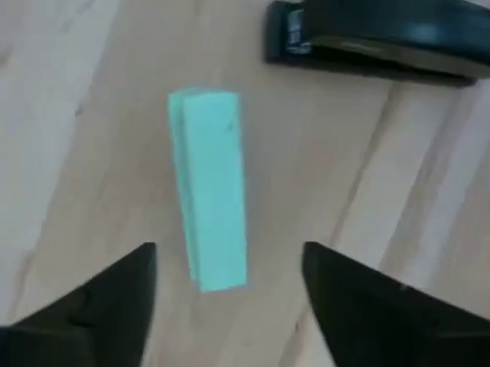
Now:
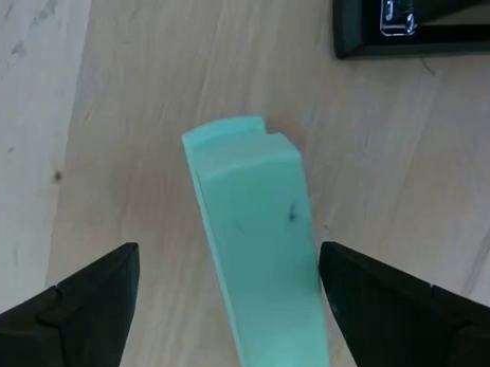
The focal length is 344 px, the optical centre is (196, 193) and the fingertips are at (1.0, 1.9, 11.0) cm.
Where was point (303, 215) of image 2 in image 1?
[235, 127]
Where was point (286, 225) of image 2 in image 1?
[226, 132]
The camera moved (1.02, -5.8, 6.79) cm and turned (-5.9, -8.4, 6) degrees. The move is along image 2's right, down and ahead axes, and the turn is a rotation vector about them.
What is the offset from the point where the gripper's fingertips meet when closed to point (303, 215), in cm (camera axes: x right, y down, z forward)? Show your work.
In image 1: (235, 127)
Lens distortion: small
Corrected for the turn = (235, 127) rotated by (5.9, 8.4, -6) degrees = (280, 80)
Disparity in y = 80 - 215 = -135 px
Pixels from centre = 80 - 193 = -113 px
Depth = (focal length · move down - pixels from centre · move ahead) / disparity = (344 · (-5.8) - (-113) · 6.79) / (-135) = (-1995.2 - (-767.27)) / (-135) = -1227.93 / (-135) = 9.1 cm
Right of the camera = (x - centre x) · depth / focal length = (303 - 196) · 9.1 / 344 = 2.8 cm
Down from the camera = (y - centre y) · depth / focal length = (215 - 193) · 9.1 / 344 = 0.6 cm
Offset = (right, down, depth) - fingertips = (2.8, 0.6, 9.1) - (1.0, 1.9, 11.0) = (1.8, -1.3, -1.9) cm
Would the fingertips close on that exact spot? no
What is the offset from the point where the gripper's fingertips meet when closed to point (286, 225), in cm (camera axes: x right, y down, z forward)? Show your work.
In image 1: (226, 132)
Lens distortion: small
Corrected for the turn = (226, 132) rotated by (5.9, 8.4, -6) degrees = (270, 87)
Disparity in y = 87 - 225 = -138 px
Pixels from centre = 87 - 193 = -106 px
Depth = (focal length · move down - pixels from centre · move ahead) / disparity = (344 · (-5.8) - (-106) · 6.79) / (-138) = (-1995.2 - (-719.74)) / (-138) = -1275.46 / (-138) = 9.2 cm
Right of the camera = (x - centre x) · depth / focal length = (286 - 196) · 9.2 / 344 = 2.4 cm
Down from the camera = (y - centre y) · depth / focal length = (225 - 193) · 9.2 / 344 = 0.9 cm
Offset = (right, down, depth) - fingertips = (2.4, 0.9, 9.2) - (1.0, 1.9, 11.0) = (1.4, -1.0, -1.8) cm
Would the fingertips close on that exact spot? maybe
